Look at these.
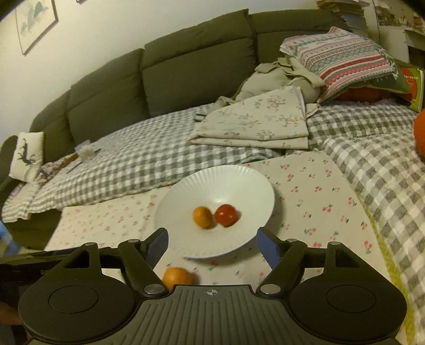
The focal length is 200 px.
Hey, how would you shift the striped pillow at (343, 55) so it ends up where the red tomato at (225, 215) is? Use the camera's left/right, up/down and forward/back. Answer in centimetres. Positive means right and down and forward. (-36.4, +42.9, -8.1)
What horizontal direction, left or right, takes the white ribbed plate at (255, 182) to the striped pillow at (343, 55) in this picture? right
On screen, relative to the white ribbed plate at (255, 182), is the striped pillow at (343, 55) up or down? up
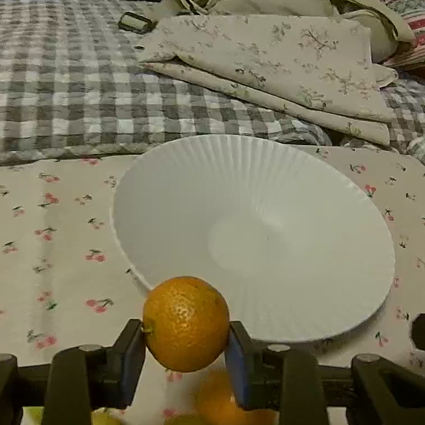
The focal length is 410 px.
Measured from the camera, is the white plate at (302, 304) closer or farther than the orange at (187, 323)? farther
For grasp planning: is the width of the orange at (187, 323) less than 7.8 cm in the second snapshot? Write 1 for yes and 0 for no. 1
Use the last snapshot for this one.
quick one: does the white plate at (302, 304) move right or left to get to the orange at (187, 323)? left
